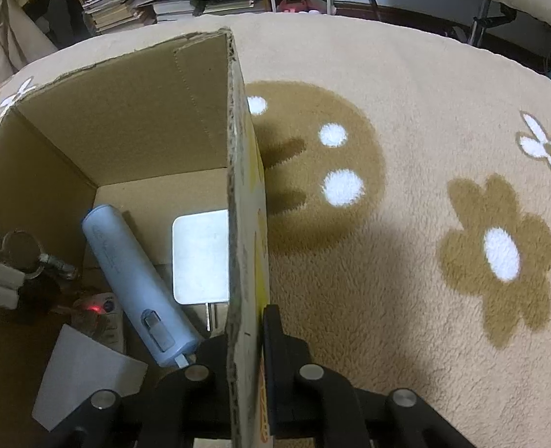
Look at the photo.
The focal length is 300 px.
Tell me if the rug at x=424, y=230 is farther away than the white card at x=84, y=376.

yes

Tell me if the blue cylinder at x=135, y=283 is farther away than the spot at pixel x=253, y=376.

yes

Tell me if the white adapter at x=201, y=259 is farther away than the spot at pixel x=267, y=210.

no

Tell me if the spot at pixel x=163, y=392 is farther away than the spot at pixel x=501, y=274.

no

Tell me if the spot at pixel x=448, y=12 is farther away than the spot at pixel x=153, y=146.

yes

How far away does the spot at pixel x=466, y=242 sit from the point where this was shot?

16.8 cm

What distance separates the rug at x=424, y=230 from the blue cylinder at x=135, y=283?

17.6 cm

